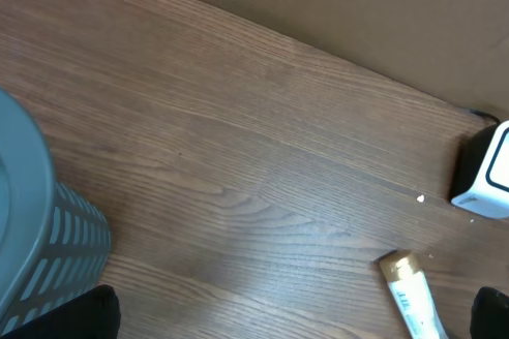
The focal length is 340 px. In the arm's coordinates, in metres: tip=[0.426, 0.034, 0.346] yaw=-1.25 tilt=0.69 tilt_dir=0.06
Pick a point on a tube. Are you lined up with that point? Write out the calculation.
Tube: at (421, 321)
Going straight down, the gripper lands at: (232, 268)
Error right in the picture ~ 0.243 m
Error up in the picture ~ -0.066 m
Picture right, in the arm's axes = (cos(yaw), sin(yaw)) = (cos(-1.25), sin(-1.25)) = (0.315, -0.949)
Picture up, in the arm's axes = (-sin(yaw), cos(yaw)) = (0.949, 0.315)
Move = error right * picture right + error up * picture up = 0.243 * (0.315, -0.949) + (-0.066) * (0.949, 0.315) = (0.014, -0.251) m
Target = tip + move = (0.426, 0.034) + (0.014, -0.251) = (0.440, -0.217) m
Length of the move = sqrt(0.014**2 + (-0.251)**2) = 0.251 m
Lined up (within 0.02 m)? 0.251 >= 0.02, so no
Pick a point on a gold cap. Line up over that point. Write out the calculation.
Gold cap: at (398, 265)
Going straight down, the gripper lands at: (232, 268)
Error right in the picture ~ 0.216 m
Error up in the picture ~ 0.006 m
Picture right, in the arm's axes = (cos(yaw), sin(yaw)) = (cos(-1.25), sin(-1.25)) = (0.315, -0.949)
Picture up, in the arm's axes = (-sin(yaw), cos(yaw)) = (0.949, 0.315)
Move = error right * picture right + error up * picture up = 0.216 * (0.315, -0.949) + 0.006 * (0.949, 0.315) = (0.074, -0.203) m
Target = tip + move = (0.426, 0.034) + (0.074, -0.203) = (0.500, -0.169) m
Length of the move = sqrt(0.074**2 + (-0.203)**2) = 0.216 m
Lined up before the move (within 0.02 m)? 0.216 >= 0.02, so no
